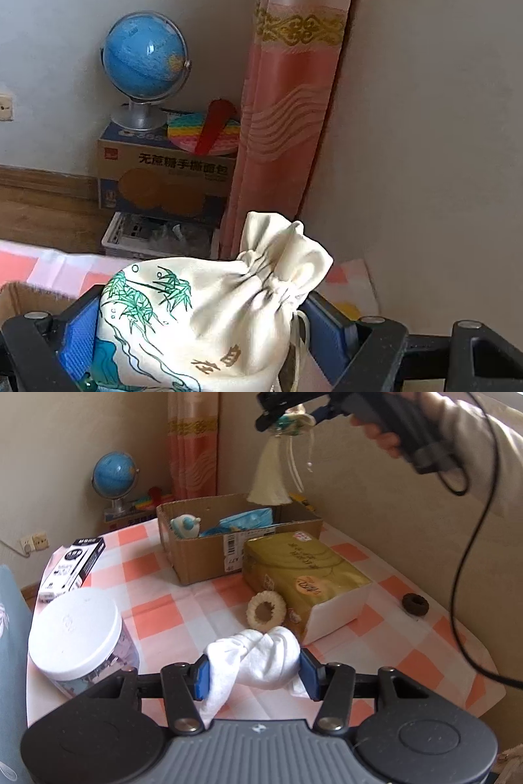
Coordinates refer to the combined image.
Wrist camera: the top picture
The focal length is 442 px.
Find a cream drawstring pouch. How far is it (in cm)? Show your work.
Location: (210, 333)
Edges: (108, 282), (290, 324)
Apparent size = √((290 - 108)² + (324 - 282)²) = 187 px
Actual size ≈ 5.5 cm
Depth = focal length × actual size / apparent size = 442 × 5.5 / 187 = 13.0 cm
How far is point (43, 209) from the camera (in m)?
1.33
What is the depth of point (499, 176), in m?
0.26
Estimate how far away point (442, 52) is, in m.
0.36
